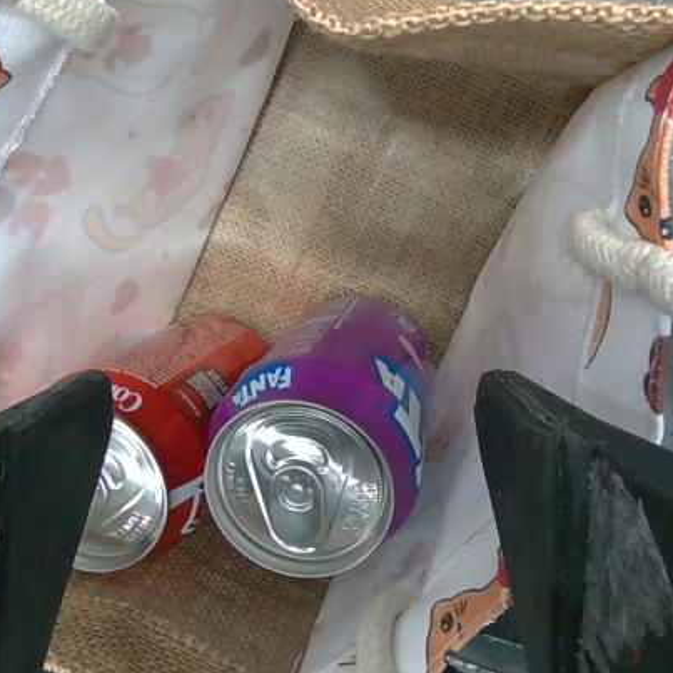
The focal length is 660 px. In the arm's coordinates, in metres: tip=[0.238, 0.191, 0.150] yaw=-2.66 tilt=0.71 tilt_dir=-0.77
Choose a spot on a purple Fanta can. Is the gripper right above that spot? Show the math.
Purple Fanta can: at (319, 428)
Going straight down, the gripper lands at: (385, 283)
Error right in the image ~ 0.001 m
Error up in the image ~ -0.021 m
Image right, in the arm's axes = (cos(yaw), sin(yaw)) = (cos(-2.66), sin(-2.66)) = (-0.886, -0.463)
Image up, in the arm's axes = (-sin(yaw), cos(yaw)) = (0.463, -0.886)
Move = error right * image right + error up * image up = 0.001 * (-0.886, -0.463) + (-0.021) * (0.463, -0.886) = (-0.011, 0.018) m
Goal = tip + move = (0.238, 0.191) + (-0.011, 0.018) = (0.227, 0.209) m
Length of the move = sqrt((-0.011)**2 + 0.018**2) = 0.021 m
Lined up (within 0.02 m)? 0.021 >= 0.02, so no
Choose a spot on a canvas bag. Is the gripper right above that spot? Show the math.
Canvas bag: at (389, 164)
Going straight down, the gripper lands at: (385, 283)
Error right in the image ~ 0.001 m
Error up in the image ~ 0.049 m
Image right, in the arm's axes = (cos(yaw), sin(yaw)) = (cos(-2.66), sin(-2.66)) = (-0.886, -0.463)
Image up, in the arm's axes = (-sin(yaw), cos(yaw)) = (0.463, -0.886)
Move = error right * image right + error up * image up = 0.001 * (-0.886, -0.463) + 0.049 * (0.463, -0.886) = (0.022, -0.044) m
Goal = tip + move = (0.238, 0.191) + (0.022, -0.044) = (0.260, 0.147) m
Length of the move = sqrt(0.022**2 + (-0.044)**2) = 0.049 m
Lined up (within 0.02 m)? 0.049 >= 0.02, so no
